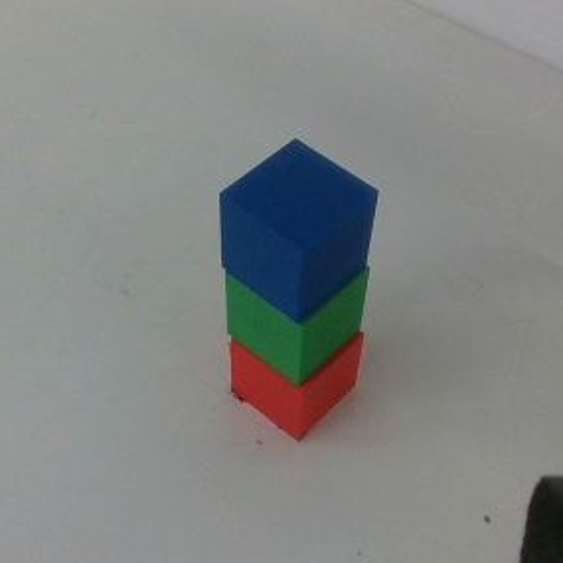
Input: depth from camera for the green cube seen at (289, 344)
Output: Around 0.423 m.
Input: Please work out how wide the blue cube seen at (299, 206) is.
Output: Looks like 0.070 m.
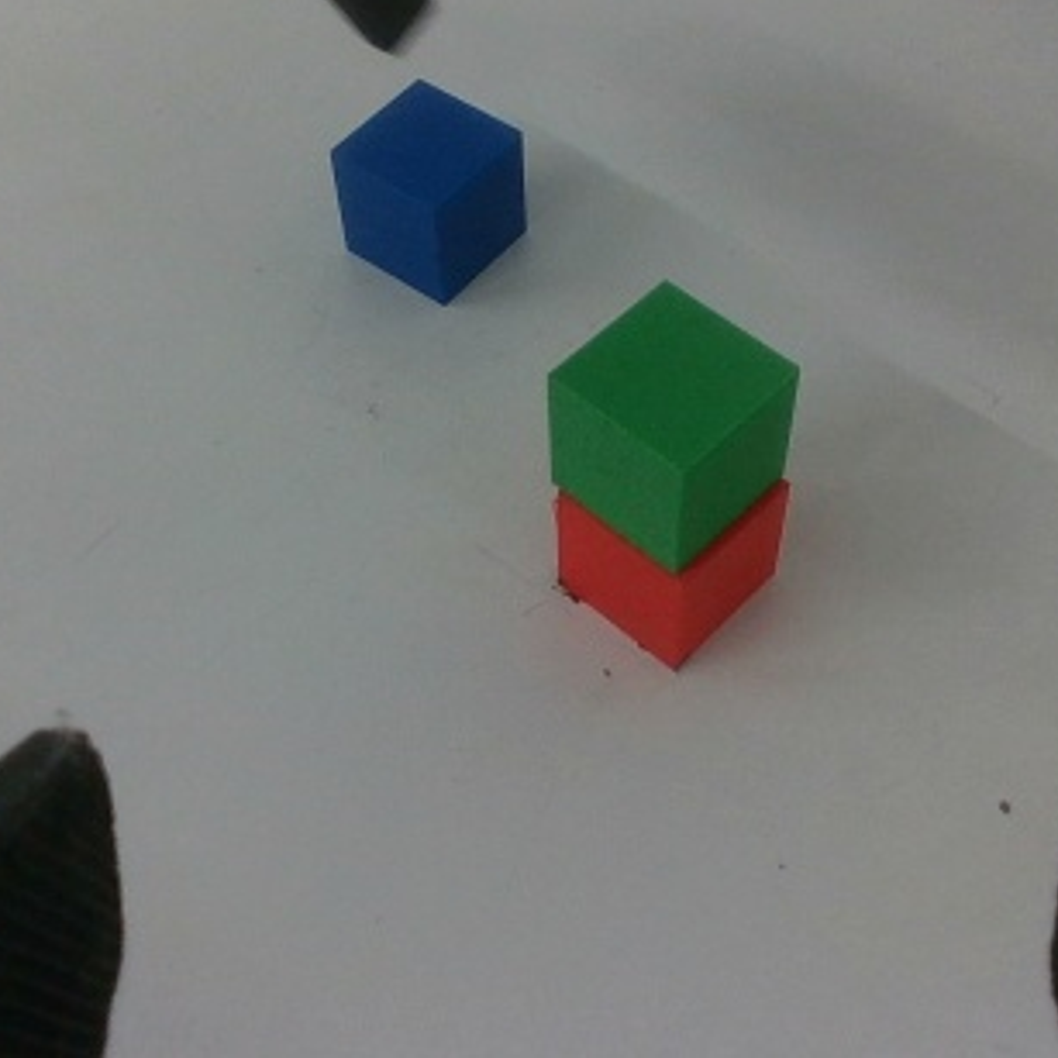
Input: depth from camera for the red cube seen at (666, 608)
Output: Around 0.462 m.
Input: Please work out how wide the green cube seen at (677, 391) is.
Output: Looks like 0.068 m.
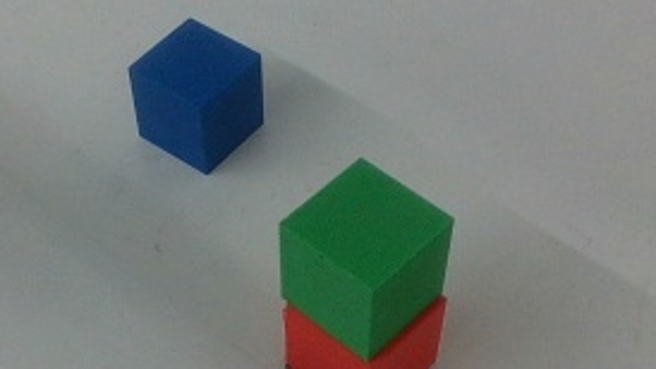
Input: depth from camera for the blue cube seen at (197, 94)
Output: Around 0.547 m.
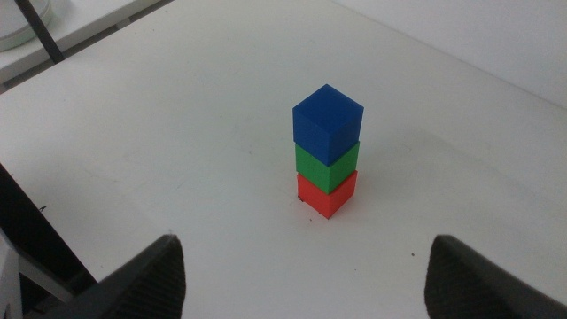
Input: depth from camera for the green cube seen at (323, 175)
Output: Around 0.423 m.
